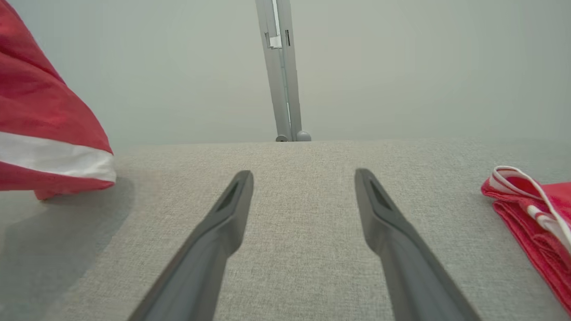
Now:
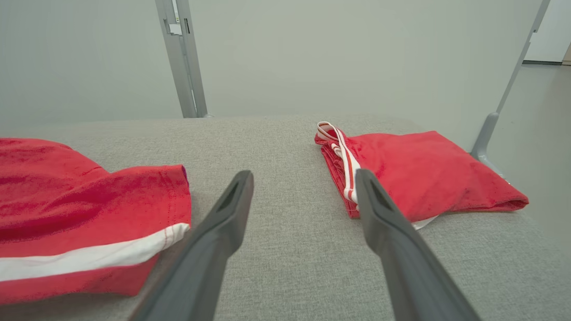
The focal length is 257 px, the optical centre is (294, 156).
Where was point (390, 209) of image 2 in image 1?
on the gripper
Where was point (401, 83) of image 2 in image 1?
[554, 93]
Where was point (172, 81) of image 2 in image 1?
[269, 96]
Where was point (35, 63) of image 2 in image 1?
[147, 82]
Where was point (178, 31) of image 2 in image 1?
[278, 44]
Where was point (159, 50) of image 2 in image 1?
[257, 64]
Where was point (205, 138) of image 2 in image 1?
[319, 174]
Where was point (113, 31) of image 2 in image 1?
[215, 48]
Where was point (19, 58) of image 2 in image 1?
[134, 77]
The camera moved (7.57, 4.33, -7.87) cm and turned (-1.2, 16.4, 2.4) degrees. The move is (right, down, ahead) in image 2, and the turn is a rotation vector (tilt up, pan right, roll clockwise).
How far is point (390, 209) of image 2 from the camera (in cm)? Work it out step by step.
Same point in image 1: it moves with the camera, so can't triangulate
Depth by eye ≈ 8.5 cm
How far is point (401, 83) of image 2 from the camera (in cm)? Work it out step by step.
Same point in image 1: (554, 93)
Lens distortion: too large to triangulate
Depth by eye ≈ 76.8 cm
